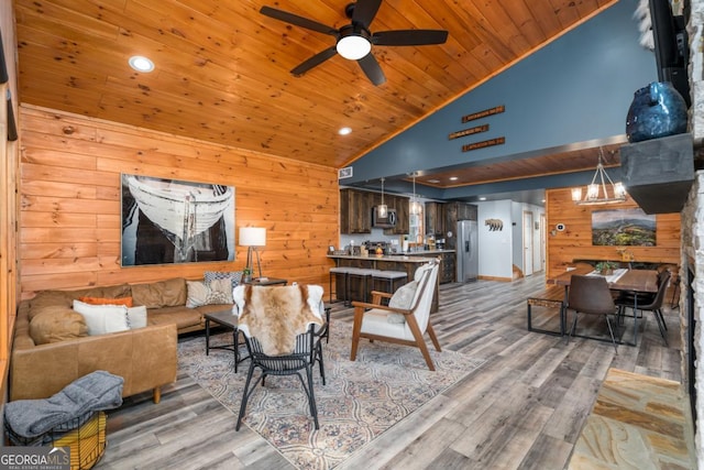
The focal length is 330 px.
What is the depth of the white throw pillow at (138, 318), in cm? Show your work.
Opposite edges: (137, 305), (137, 328)
Real span ≈ 18.7 cm
Span in pixels = 328 - 305 = 23 px
Depth = focal length * real span / span in pixels = 330 * 18.7 / 23 = 268.3 cm
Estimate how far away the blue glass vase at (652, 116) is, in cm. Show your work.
Opposite edges: (626, 115), (688, 115)
Real span ≈ 20.2 cm
Span in pixels = 688 - 626 = 62 px
Depth = focal length * real span / span in pixels = 330 * 20.2 / 62 = 107.5 cm
